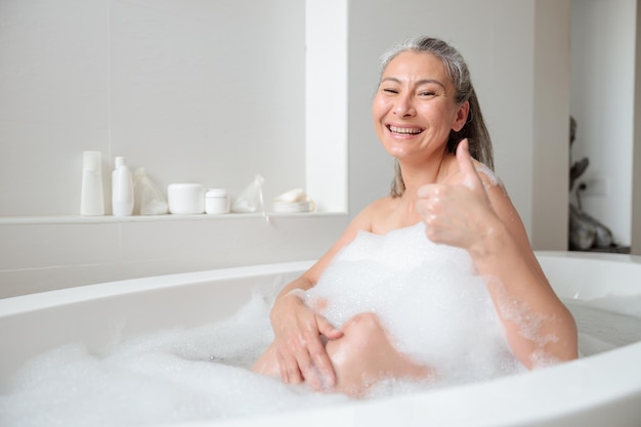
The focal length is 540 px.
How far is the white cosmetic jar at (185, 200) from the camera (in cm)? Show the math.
Endpoints: (167, 198), (204, 198)
True size ≈ 12.8 cm
Size in pixels = 204 - 167 = 37 px
Distance from the camera = focal length · true size / size in pixels = 540 · 12.8 / 37 = 186.8 cm
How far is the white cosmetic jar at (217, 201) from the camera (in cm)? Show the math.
Endpoints: (217, 188), (217, 214)
True size ≈ 9.2 cm
Size in pixels = 214 - 188 = 26 px
Distance from the camera = focal length · true size / size in pixels = 540 · 9.2 / 26 = 191.1 cm
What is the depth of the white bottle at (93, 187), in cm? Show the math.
Endpoints: (92, 150), (92, 216)
True size ≈ 21.0 cm
Size in pixels = 216 - 150 = 66 px
Distance from the camera = focal length · true size / size in pixels = 540 · 21.0 / 66 = 171.8 cm
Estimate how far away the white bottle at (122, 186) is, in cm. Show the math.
Endpoints: (122, 156), (123, 216)
True size ≈ 19.5 cm
Size in pixels = √((123 - 122)² + (216 - 156)²) = 60 px
Distance from the camera = focal length · true size / size in pixels = 540 · 19.5 / 60 = 175.5 cm
